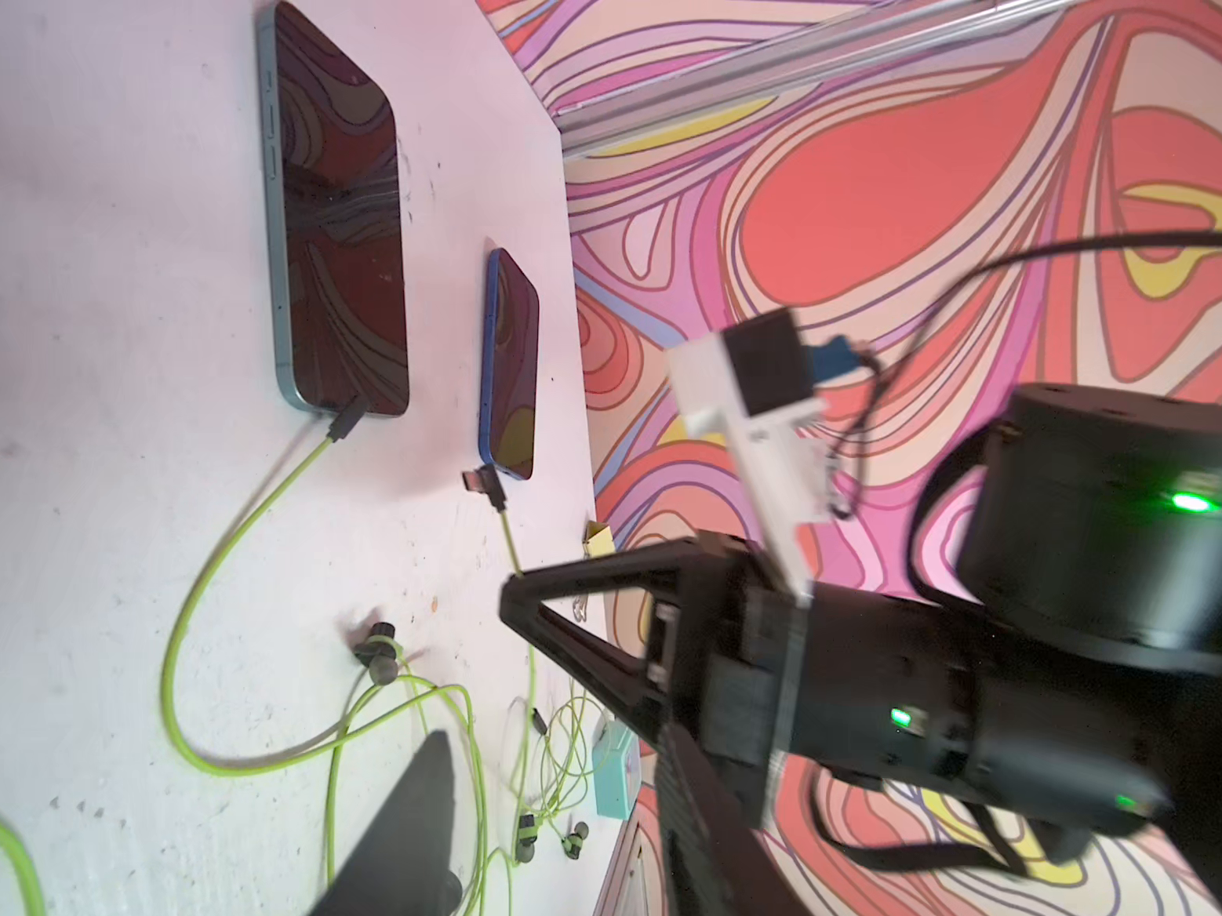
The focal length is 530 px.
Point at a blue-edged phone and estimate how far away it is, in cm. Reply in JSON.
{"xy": [514, 366], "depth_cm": 37.9}
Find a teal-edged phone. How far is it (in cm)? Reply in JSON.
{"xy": [338, 212], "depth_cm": 22.0}
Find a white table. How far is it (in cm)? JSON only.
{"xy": [67, 490], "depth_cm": 13.2}
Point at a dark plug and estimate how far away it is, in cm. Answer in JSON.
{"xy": [349, 417], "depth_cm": 21.0}
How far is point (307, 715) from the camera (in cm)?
19.5
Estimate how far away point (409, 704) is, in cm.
22.9
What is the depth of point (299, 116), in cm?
20.3
